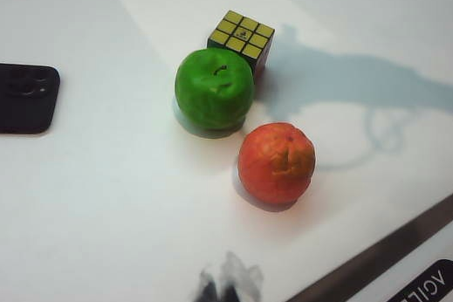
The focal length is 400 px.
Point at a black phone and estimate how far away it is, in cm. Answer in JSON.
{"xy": [14, 97], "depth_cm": 38.5}
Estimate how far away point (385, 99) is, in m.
0.49
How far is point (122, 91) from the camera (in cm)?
42.6
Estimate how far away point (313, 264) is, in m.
0.36
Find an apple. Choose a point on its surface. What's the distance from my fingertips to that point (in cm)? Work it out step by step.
Where the fingertips would meet: at (218, 300), depth ≈ 9.5 cm
Apple: at (277, 154), depth ≈ 33.5 cm
Ahead = object depth - fingertip depth = 33.5 - 9.5 = 24.0 cm
Right of the fingertips ≈ 2.7 cm
Down from the fingertips ≈ -2.7 cm
Total distance = √(ahead² + right² + down²) = √(24.0² + 2.7² + (-2.7)²) = 24.3 cm
